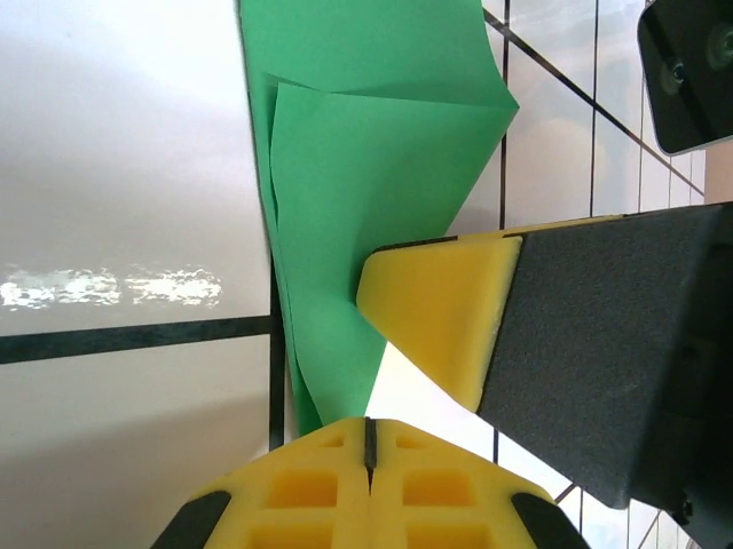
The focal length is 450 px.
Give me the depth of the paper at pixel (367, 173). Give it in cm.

11.2

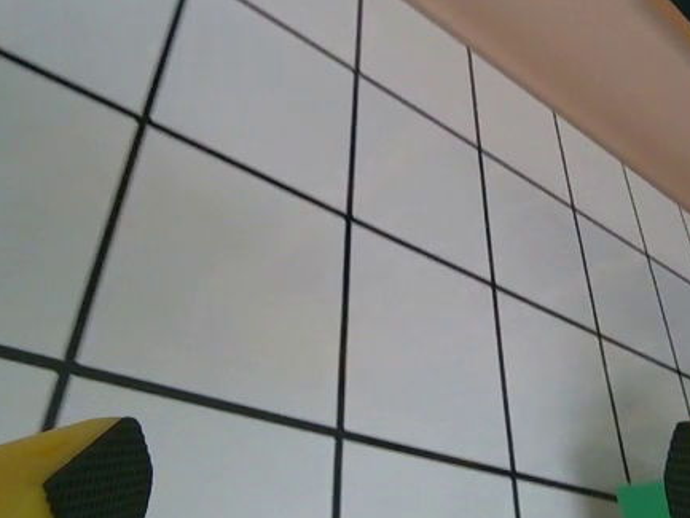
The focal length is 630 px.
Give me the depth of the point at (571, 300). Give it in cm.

39.0

